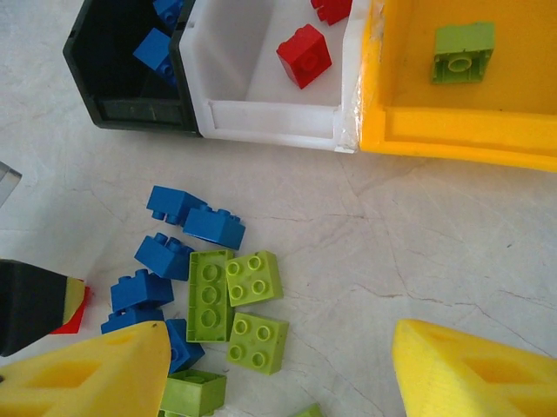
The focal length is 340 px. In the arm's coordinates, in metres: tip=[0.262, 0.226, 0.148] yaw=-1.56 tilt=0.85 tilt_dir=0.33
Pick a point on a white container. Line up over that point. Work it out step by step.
White container: at (242, 71)
Spot straight below the gripper: (351, 332)
Error right in the picture ≈ -0.069 m
Error up in the picture ≈ 0.203 m
Picture right, in the arm's axes = (cos(yaw), sin(yaw)) = (cos(-1.56), sin(-1.56)) = (0.011, -1.000)
Picture up, in the arm's axes = (-sin(yaw), cos(yaw)) = (1.000, 0.011)
Move = error right · picture right + error up · picture up = -0.069 · (0.011, -1.000) + 0.203 · (1.000, 0.011) = (0.202, 0.071) m
Goal = tip + move = (0.262, 0.226) + (0.202, 0.071) = (0.464, 0.297) m
Distance to move = √(0.202² + 0.071²) = 0.214 m
Lined up before moving (within 0.02 m)? 0.214 ≥ 0.02, so no
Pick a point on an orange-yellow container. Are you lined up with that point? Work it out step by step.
Orange-yellow container: at (499, 119)
Spot straight below the gripper: (351, 332)
Error right in the picture ≈ 0.092 m
Error up in the picture ≈ 0.105 m
Picture right, in the arm's axes = (cos(yaw), sin(yaw)) = (cos(-1.56), sin(-1.56)) = (0.011, -1.000)
Picture up, in the arm's axes = (-sin(yaw), cos(yaw)) = (1.000, 0.011)
Move = error right · picture right + error up · picture up = 0.092 · (0.011, -1.000) + 0.105 · (1.000, 0.011) = (0.106, -0.091) m
Goal = tip + move = (0.262, 0.226) + (0.106, -0.091) = (0.368, 0.135) m
Distance to move = √(0.106² + (-0.091)²) = 0.140 m
Lined up (within 0.02 m)? 0.140 ≥ 0.02, so no
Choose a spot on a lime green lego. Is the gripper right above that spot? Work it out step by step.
Lime green lego: at (465, 47)
Spot straight below the gripper: (351, 332)
Error right in the picture ≈ 0.086 m
Error up in the picture ≈ 0.160 m
Picture right, in the arm's axes = (cos(yaw), sin(yaw)) = (cos(-1.56), sin(-1.56)) = (0.011, -1.000)
Picture up, in the arm's axes = (-sin(yaw), cos(yaw)) = (1.000, 0.011)
Move = error right · picture right + error up · picture up = 0.086 · (0.011, -1.000) + 0.160 · (1.000, 0.011) = (0.161, -0.084) m
Goal = tip + move = (0.262, 0.226) + (0.161, -0.084) = (0.423, 0.142) m
Distance to move = √(0.161² + (-0.084)²) = 0.182 m
Lined up (within 0.02 m)? 0.182 ≥ 0.02, so no
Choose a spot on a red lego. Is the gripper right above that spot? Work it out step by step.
Red lego: at (305, 56)
Spot straight below the gripper: (351, 332)
Error right in the picture ≈ -0.013 m
Error up in the picture ≈ 0.190 m
Picture right, in the arm's axes = (cos(yaw), sin(yaw)) = (cos(-1.56), sin(-1.56)) = (0.011, -1.000)
Picture up, in the arm's axes = (-sin(yaw), cos(yaw)) = (1.000, 0.011)
Move = error right · picture right + error up · picture up = -0.013 · (0.011, -1.000) + 0.190 · (1.000, 0.011) = (0.190, 0.015) m
Goal = tip + move = (0.262, 0.226) + (0.190, 0.015) = (0.452, 0.241) m
Distance to move = √(0.190² + 0.015²) = 0.191 m
Lined up (within 0.02 m)? 0.191 ≥ 0.02, so no
